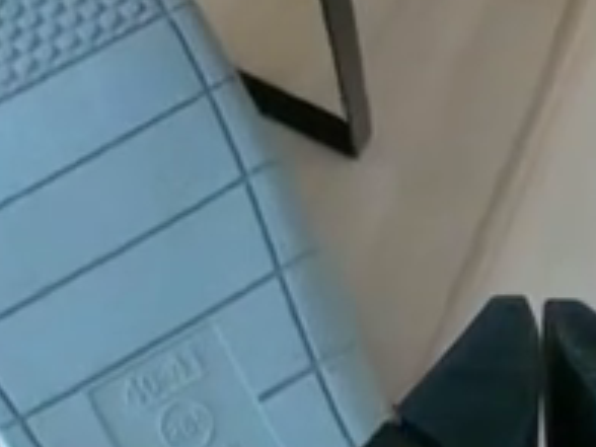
### Where along the depth axis is the point at [80, 247], counting from the camera, in inches? A rough figure will do. Just the number.
10

### Where along the depth axis is the point at [542, 263], counting from the camera, in inches? A rough figure will do. Just the number.
12

### Where along the depth axis is the point at [548, 238], counting from the camera, in inches? A rough figure will do. Just the number.
12

### Where along the depth axis is the point at [314, 381], counting from the camera, in inches? A rough figure will do. Just the number.
10

### Where along the depth axis is the point at [475, 196], counting from the camera, in inches? A rough figure will do. Just the number.
13

### Where along the depth axis is the point at [147, 275], counting from the camera, in inches? A rough figure will do. Just the number.
10

### How far is the point at [485, 74] from me, looking through this camera, in inches? A rough figure will do. Just the number.
13

